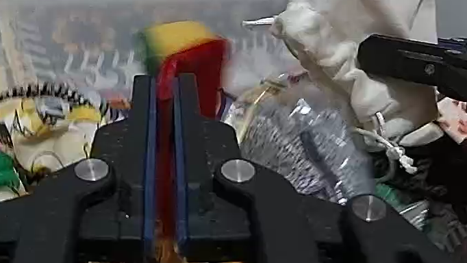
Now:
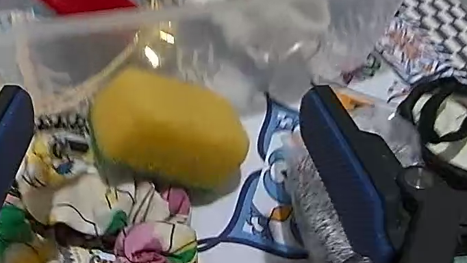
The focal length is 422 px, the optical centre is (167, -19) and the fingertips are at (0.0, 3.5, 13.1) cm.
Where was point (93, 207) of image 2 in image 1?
[72, 156]
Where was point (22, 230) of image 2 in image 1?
[10, 176]
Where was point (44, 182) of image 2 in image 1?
[32, 132]
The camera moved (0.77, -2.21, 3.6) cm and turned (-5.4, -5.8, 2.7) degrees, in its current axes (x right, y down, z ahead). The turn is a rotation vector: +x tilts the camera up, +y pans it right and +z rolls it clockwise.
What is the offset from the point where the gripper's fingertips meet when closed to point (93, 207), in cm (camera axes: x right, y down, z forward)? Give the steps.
Match in image 1: (72, 156)
Lens distortion: too large to triangulate
Depth by eye ≈ 13.6 cm
Right of the camera ≈ -2.7 cm
Down from the camera ≈ 8.2 cm
Offset = (right, down, depth) − fingertips = (-2.7, 8.2, 13.6) − (0.0, 3.5, 13.1) = (-2.7, 4.7, 0.5) cm
Between the fingers? no
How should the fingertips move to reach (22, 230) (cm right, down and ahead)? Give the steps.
Match in image 1: (10, 176)
Lens distortion: too large to triangulate
Depth by eye ≈ 12.5 cm
Right of the camera ≈ -5.2 cm
Down from the camera ≈ 8.9 cm
Offset = (right, down, depth) − fingertips = (-5.2, 8.9, 12.5) − (0.0, 3.5, 13.1) = (-5.2, 5.4, -0.6) cm
Between the fingers? no
